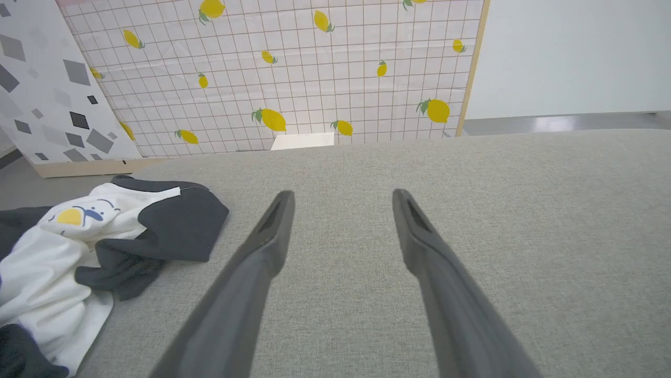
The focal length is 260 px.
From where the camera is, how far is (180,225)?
0.805 feet

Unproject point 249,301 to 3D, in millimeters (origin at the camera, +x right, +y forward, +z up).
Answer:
(-22, 66, -31)

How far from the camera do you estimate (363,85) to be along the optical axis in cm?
85.2

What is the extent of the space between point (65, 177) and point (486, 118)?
1.89m

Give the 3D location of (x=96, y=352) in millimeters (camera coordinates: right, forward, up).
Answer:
(-195, 197, -141)

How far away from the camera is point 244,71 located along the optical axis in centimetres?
82.8

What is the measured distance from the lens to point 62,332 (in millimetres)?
181

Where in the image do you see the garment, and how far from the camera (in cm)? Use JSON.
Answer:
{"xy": [68, 252], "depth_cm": 20.2}

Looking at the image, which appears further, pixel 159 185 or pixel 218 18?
pixel 218 18

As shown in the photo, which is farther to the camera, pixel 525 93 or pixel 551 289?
pixel 525 93

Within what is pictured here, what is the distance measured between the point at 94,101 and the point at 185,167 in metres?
0.80

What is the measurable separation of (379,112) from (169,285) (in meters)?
0.82

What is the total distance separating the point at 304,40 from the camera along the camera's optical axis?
0.77m

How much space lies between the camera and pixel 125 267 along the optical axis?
0.718 ft

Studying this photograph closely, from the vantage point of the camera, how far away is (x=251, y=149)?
1005 mm

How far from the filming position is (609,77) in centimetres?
99.1

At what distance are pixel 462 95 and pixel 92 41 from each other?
3.974ft

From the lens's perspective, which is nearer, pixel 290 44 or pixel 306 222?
pixel 306 222
